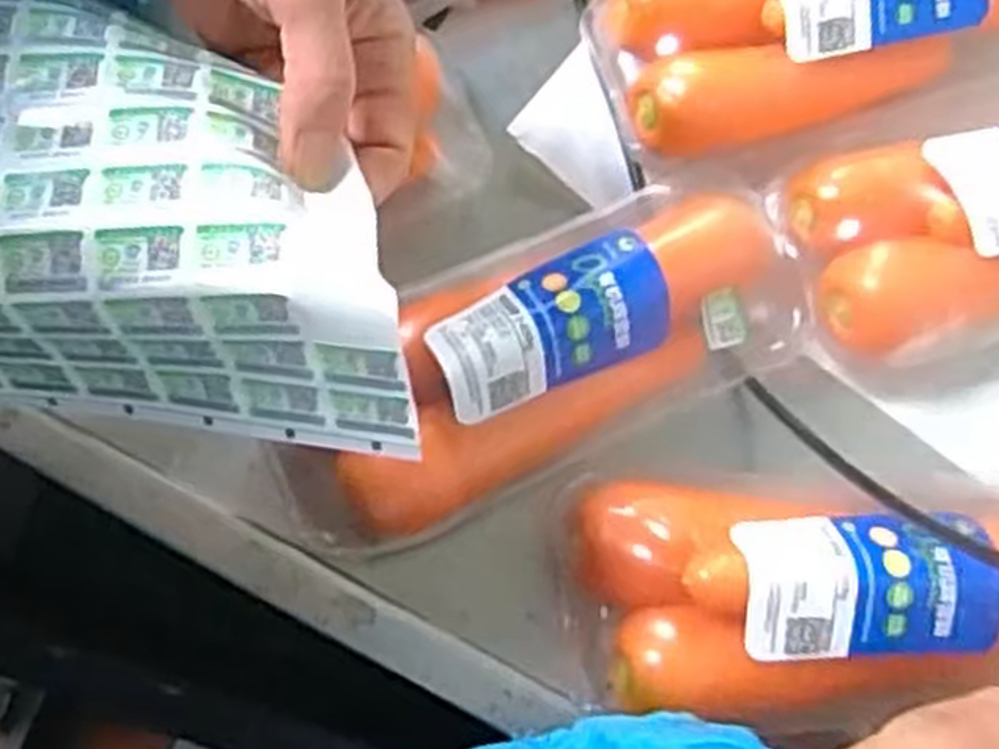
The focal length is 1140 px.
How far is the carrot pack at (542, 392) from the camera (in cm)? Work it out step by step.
Edge pixels: (285, 486), (780, 229)
Actual size ~ 23.4 cm
Size in pixels = sqrt((780 - 285)**2 + (486 - 229)**2) = 558 px
Distance = focal length * actual size / size in pixels = 1140 * 23.4 / 558 = 47.8 cm
